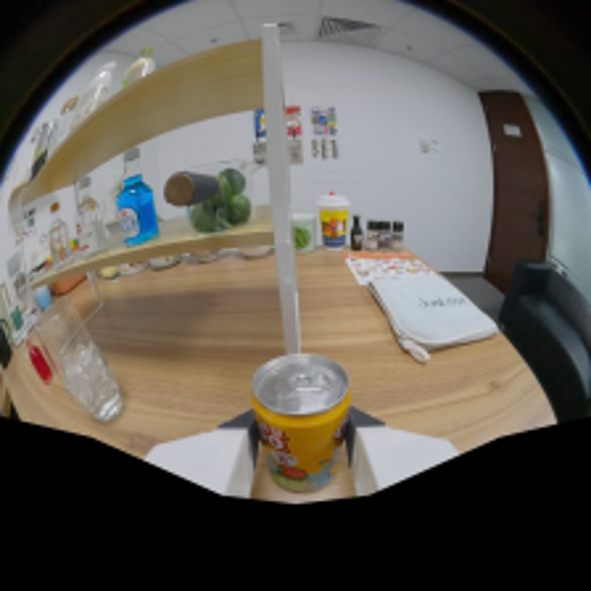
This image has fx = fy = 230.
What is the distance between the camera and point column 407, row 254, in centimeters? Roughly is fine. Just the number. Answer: 58
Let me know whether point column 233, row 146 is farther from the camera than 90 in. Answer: No
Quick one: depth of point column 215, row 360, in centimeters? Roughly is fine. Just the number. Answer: 27
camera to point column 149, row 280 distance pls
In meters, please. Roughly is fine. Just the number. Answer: 0.52
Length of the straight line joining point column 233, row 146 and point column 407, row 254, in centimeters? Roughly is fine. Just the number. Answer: 174
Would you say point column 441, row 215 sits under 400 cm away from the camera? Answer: Yes
